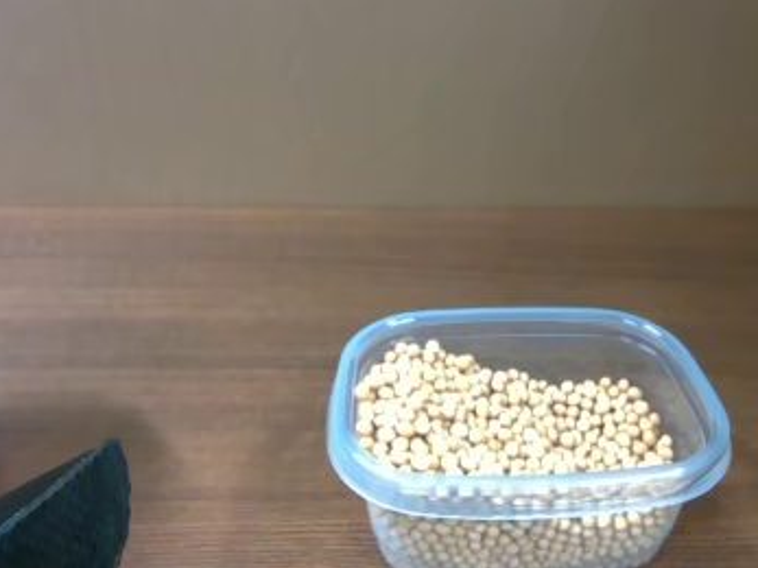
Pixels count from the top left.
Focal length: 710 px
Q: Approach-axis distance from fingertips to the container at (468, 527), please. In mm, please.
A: 121 millimetres
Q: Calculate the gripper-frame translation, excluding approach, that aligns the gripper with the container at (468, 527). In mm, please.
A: Left by 2 millimetres, then down by 139 millimetres
